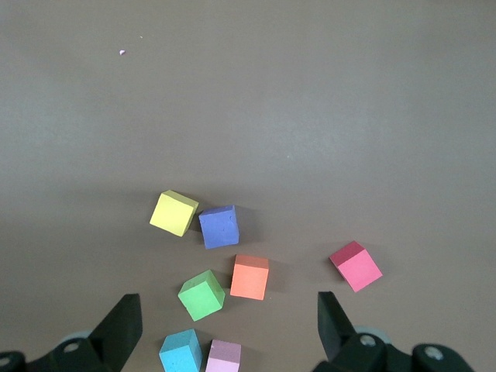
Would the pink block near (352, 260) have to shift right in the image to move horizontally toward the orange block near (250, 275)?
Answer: No
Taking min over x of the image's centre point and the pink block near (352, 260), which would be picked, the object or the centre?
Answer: The centre
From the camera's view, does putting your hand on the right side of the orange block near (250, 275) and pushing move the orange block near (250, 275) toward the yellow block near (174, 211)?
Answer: Yes
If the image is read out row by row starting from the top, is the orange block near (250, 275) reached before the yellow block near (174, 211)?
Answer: No
